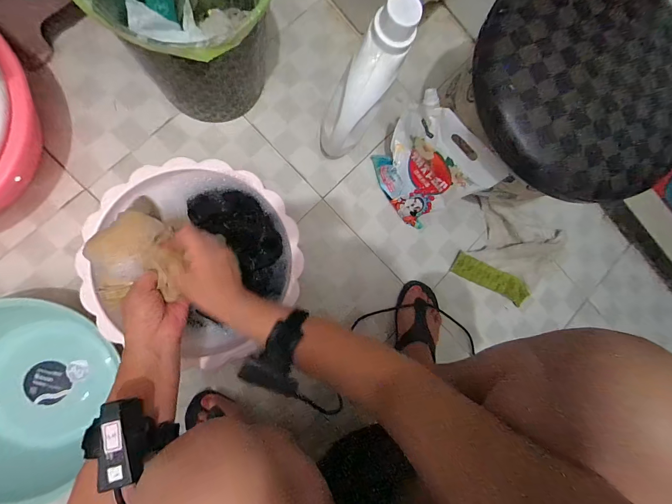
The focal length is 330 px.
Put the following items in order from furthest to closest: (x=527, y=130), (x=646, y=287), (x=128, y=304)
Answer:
(x=646, y=287) > (x=527, y=130) > (x=128, y=304)

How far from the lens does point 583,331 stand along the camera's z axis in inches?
11.80

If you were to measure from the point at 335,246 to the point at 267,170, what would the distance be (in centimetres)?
19.7

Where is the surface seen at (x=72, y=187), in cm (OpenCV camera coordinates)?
(-46.5, -11.3, 57.7)

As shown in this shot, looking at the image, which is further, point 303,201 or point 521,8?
point 303,201

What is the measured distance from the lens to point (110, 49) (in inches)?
23.09

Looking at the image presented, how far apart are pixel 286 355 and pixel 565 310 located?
67.7cm

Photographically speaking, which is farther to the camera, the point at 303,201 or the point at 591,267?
the point at 591,267

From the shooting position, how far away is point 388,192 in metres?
0.67

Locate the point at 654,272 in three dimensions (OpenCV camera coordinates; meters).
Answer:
(0.758, 0.049, 0.779)

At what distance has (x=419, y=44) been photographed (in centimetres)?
71.1

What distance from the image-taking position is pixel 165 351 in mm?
373

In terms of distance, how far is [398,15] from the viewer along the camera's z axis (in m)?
0.40

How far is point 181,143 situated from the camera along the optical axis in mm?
608

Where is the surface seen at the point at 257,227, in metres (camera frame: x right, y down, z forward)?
(-0.127, -0.039, 0.529)

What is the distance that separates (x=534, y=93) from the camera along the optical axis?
39.9 cm

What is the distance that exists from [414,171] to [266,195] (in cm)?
29.0

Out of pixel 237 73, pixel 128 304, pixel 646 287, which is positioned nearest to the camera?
pixel 128 304

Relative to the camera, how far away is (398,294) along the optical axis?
679mm

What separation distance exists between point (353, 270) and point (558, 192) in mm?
366

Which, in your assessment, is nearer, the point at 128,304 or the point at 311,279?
the point at 128,304

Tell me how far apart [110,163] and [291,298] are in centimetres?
41.5

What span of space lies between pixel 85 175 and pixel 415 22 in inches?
23.42
